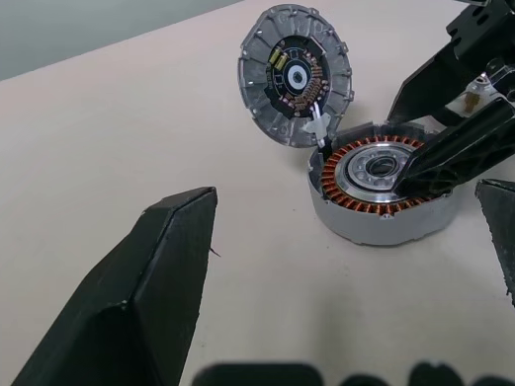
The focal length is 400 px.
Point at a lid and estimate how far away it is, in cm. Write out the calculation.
Pixel: (295, 68)
Edge pixels: (288, 4), (301, 146)
Span in pixels = √((301 - 288)² + (146 - 4)²) = 143 px
Actual span ≈ 7.9 cm
Depth = focal length · actual span / span in pixels = 400 · 7.9 / 143 = 22.1 cm
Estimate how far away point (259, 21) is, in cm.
20.7
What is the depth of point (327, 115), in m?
0.229
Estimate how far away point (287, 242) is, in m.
0.207
